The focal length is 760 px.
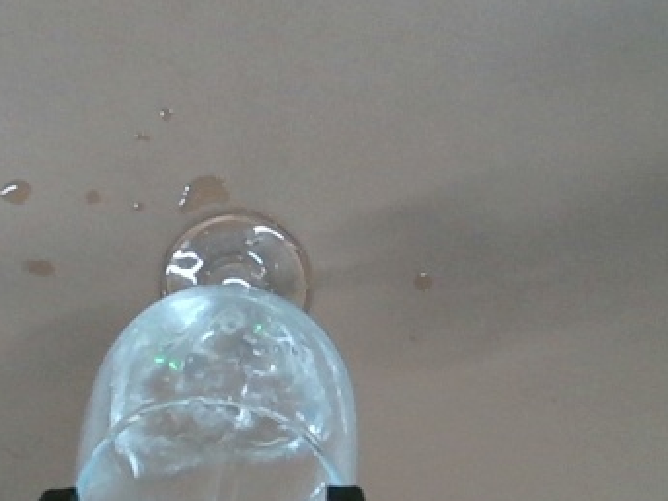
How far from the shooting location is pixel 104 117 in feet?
1.105

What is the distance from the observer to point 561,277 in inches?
14.64

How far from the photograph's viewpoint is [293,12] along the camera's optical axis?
33.3 centimetres

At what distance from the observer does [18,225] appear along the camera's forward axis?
345 mm

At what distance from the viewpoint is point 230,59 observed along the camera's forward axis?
33.5cm

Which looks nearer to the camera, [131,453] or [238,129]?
[131,453]

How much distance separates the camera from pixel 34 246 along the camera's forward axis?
34.8cm

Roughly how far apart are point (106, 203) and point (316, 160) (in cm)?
10.1

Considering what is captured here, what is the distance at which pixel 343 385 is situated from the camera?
0.632ft

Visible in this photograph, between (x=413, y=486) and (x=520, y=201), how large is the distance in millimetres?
154

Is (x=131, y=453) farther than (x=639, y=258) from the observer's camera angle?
No

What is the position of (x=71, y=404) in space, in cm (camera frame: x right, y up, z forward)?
(-13.3, -7.8, 36.8)

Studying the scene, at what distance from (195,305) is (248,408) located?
0.034 meters

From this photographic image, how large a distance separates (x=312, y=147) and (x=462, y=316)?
0.360ft

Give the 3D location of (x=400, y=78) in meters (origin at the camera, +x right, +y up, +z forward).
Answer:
(0.029, 0.077, 0.344)

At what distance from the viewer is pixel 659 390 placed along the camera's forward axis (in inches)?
15.35

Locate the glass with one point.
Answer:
[219, 451]

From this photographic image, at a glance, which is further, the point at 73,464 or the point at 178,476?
the point at 73,464
